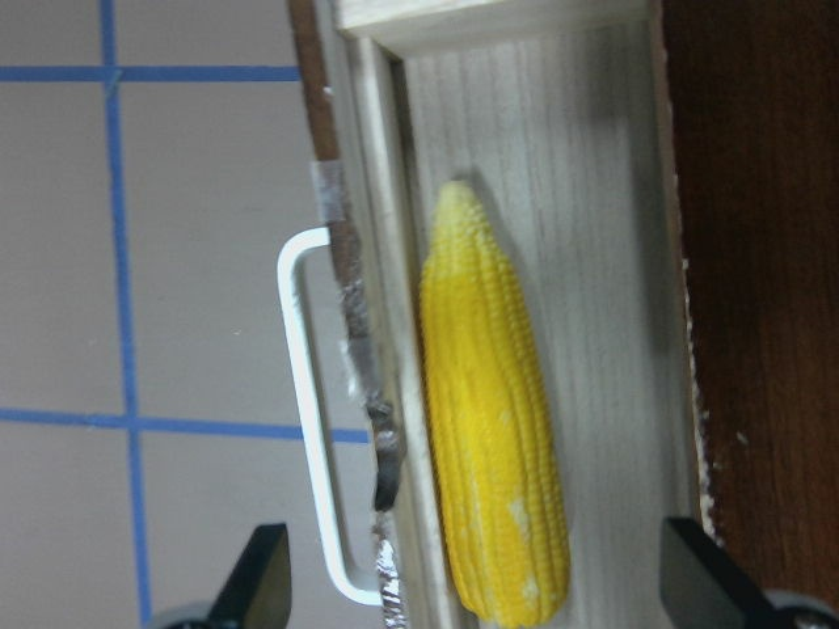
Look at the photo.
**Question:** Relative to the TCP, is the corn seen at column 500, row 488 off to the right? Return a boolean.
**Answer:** True

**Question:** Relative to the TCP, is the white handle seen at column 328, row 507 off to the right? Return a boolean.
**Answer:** False

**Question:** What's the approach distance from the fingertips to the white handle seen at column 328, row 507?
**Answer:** About 10.4 cm along the axis.

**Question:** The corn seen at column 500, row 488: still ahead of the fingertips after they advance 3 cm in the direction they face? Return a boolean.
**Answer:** True

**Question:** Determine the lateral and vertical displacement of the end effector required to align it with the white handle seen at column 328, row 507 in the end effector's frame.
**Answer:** Go 5.5 cm to the left and 3.9 cm down.

